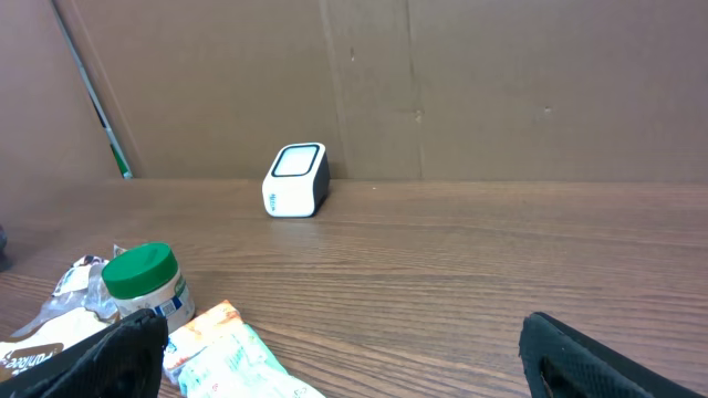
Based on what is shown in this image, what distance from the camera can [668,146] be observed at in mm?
480

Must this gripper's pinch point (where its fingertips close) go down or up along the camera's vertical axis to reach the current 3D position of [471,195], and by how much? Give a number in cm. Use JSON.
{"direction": "up", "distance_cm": 3.9}

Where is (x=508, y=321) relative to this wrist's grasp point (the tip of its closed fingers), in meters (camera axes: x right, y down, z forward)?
(0.144, 0.078, 0.232)

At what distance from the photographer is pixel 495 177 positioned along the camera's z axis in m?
0.593

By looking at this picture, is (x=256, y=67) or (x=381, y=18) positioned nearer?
(x=381, y=18)

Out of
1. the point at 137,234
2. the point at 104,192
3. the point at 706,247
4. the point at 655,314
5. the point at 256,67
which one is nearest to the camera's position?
the point at 655,314

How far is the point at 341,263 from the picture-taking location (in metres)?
0.450

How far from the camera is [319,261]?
1.517 ft

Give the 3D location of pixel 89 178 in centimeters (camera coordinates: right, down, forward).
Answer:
(-72.7, -5.3, 98.8)

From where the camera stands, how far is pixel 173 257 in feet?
1.223

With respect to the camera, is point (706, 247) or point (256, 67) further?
point (256, 67)

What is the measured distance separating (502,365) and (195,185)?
736 millimetres

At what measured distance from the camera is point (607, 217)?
0.450 meters

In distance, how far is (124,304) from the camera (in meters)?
0.345

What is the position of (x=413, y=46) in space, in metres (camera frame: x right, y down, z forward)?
(0.096, -0.232, 0.550)

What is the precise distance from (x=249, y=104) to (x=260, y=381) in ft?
1.907

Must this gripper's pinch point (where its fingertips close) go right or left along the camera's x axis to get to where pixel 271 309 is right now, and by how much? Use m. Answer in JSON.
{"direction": "left", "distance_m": 0.087}

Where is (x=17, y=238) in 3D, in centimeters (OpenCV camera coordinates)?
(-65.1, 7.9, 69.4)

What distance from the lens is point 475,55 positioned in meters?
0.521

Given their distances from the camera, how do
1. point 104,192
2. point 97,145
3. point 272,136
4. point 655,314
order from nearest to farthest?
point 655,314 → point 272,136 → point 104,192 → point 97,145

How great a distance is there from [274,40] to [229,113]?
202mm

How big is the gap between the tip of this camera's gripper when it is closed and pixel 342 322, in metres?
0.278

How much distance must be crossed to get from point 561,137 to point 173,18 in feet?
2.439

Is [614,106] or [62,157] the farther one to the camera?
[62,157]

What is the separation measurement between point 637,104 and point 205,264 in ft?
2.043

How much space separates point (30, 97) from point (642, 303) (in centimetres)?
119.9

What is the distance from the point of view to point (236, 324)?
0.339 meters
